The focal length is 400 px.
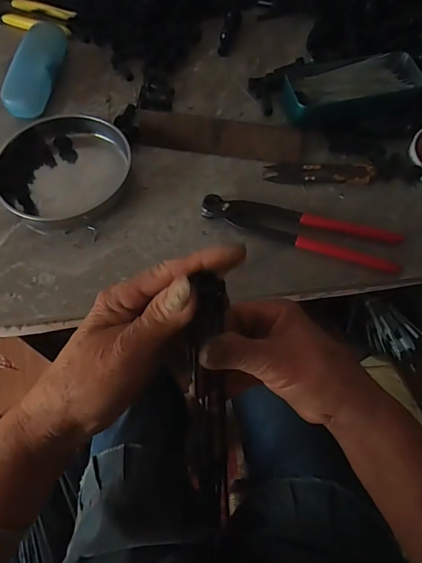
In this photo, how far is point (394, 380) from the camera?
3.717 ft

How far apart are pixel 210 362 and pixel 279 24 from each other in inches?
21.13

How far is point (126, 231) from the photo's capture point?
41.8 cm

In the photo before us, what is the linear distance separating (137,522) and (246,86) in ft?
1.75

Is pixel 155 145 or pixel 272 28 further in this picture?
pixel 272 28

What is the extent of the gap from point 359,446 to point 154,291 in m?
0.17

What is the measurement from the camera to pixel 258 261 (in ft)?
1.30

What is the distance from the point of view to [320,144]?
46.4 cm

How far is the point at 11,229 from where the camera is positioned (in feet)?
1.40

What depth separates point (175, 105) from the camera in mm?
505

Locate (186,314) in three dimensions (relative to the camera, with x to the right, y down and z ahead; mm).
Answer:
(-14, 19, 230)

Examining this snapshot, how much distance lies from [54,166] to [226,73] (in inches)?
9.82

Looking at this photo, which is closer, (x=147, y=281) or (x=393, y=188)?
(x=147, y=281)

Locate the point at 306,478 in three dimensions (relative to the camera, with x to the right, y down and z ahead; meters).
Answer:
(0.111, 0.228, 0.469)

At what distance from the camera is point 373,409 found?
0.838ft

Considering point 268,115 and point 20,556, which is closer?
point 268,115

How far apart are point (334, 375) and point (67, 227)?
0.30 meters

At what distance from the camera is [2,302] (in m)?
0.38

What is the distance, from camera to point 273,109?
1.632 feet

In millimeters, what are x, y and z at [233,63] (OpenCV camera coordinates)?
(30, -290, 537)

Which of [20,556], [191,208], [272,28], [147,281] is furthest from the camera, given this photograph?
[20,556]

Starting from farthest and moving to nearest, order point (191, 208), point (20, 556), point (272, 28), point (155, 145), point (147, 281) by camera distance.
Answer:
point (20, 556) > point (272, 28) > point (155, 145) > point (191, 208) > point (147, 281)

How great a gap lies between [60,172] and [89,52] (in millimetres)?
199
